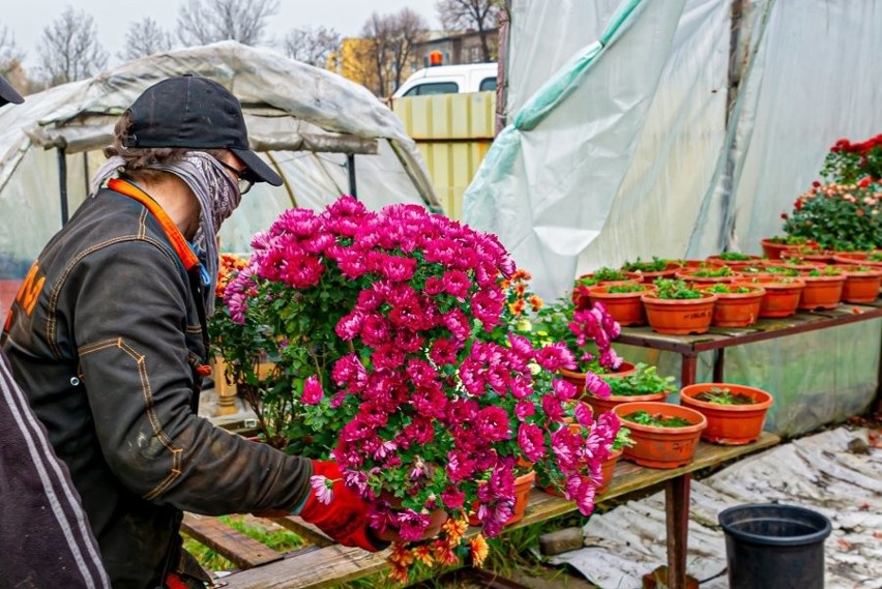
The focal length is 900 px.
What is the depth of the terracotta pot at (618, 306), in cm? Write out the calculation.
Opposite edges: (589, 293), (648, 293)
Actual size ≈ 29.4 cm
Apparent size = 648 − 589 = 59 px
Distance = focal length × actual size / apparent size = 900 × 29.4 / 59 = 448.5 cm
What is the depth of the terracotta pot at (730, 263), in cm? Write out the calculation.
Opposite edges: (705, 261), (760, 261)
Actual size ≈ 32.7 cm
Apparent size = 760 − 705 = 55 px
Distance = focal length × actual size / apparent size = 900 × 32.7 / 55 = 535.1 cm
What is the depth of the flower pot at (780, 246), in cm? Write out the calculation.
Opposite edges: (761, 245), (798, 245)
Actual size ≈ 24.4 cm
Apparent size = 798 − 761 = 37 px
Distance = focal length × actual size / apparent size = 900 × 24.4 / 37 = 593.5 cm
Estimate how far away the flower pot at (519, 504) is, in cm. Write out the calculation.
Opposite edges: (469, 524), (535, 472)
Actual size ≈ 27.8 cm
Apparent size = √((535 − 469)² + (524 − 472)²) = 84 px
Distance = focal length × actual size / apparent size = 900 × 27.8 / 84 = 297.9 cm
